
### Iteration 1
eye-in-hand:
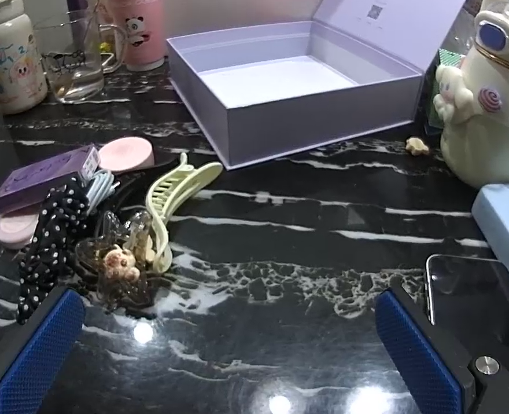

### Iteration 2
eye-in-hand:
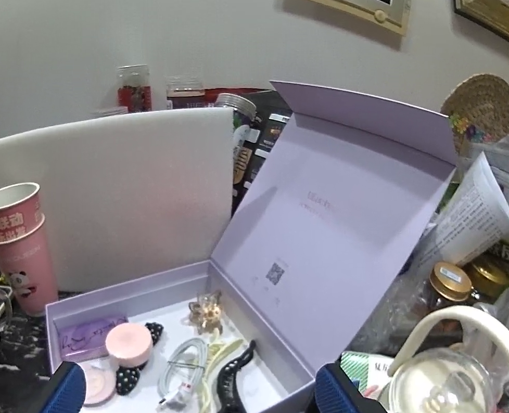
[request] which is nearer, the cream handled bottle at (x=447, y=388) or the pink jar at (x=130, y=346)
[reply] That would be the cream handled bottle.
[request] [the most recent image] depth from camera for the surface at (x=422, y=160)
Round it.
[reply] Its depth is about 26 centimeters.
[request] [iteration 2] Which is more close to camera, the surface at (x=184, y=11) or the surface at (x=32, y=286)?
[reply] Pretty sure it's the surface at (x=32, y=286).
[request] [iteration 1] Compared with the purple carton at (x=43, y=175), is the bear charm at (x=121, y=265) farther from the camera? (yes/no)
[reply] No
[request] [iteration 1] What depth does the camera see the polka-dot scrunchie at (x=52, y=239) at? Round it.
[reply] That's 19 centimeters.
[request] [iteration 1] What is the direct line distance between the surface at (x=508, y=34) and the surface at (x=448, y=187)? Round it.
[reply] Straight line: 14 centimeters.
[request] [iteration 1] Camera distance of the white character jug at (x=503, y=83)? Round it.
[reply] I'd say 21 centimeters.
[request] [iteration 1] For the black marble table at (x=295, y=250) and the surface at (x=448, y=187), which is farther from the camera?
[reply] I think the surface at (x=448, y=187).
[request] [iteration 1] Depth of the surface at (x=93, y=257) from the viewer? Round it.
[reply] That's 20 centimeters.
